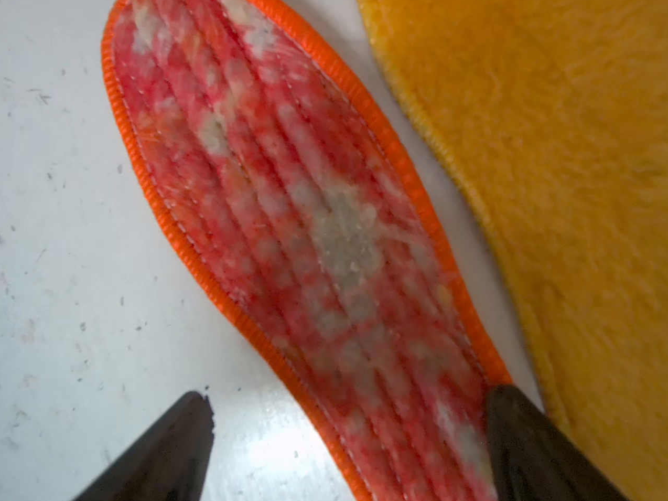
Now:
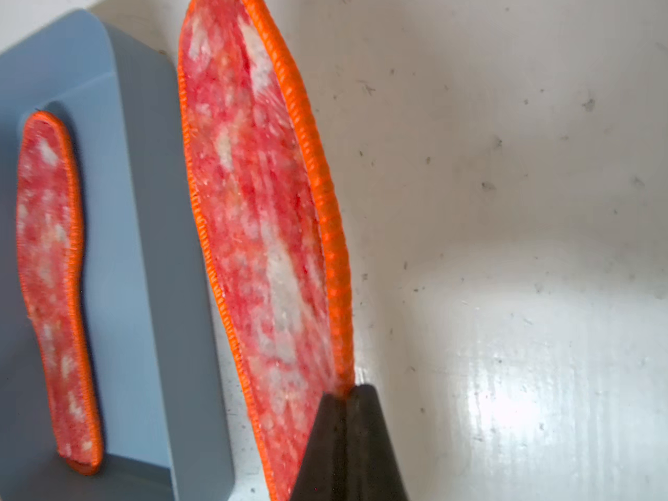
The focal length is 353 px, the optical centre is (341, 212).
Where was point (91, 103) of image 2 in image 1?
out of view
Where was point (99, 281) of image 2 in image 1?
out of view
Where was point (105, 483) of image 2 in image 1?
out of view
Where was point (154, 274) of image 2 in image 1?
out of view
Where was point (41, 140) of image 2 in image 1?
out of view
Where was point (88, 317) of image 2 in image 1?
out of view
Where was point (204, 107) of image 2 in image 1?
out of view
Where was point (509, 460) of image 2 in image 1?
out of view
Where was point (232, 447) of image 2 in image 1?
out of view
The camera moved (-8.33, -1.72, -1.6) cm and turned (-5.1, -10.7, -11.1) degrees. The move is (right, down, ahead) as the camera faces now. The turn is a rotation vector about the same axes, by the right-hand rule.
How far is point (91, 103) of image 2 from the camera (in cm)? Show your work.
Match in image 1: out of view, so can't triangulate
Depth ≈ 22.0 cm
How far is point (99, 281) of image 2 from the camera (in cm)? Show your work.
Match in image 1: out of view, so can't triangulate
Depth ≈ 23.0 cm
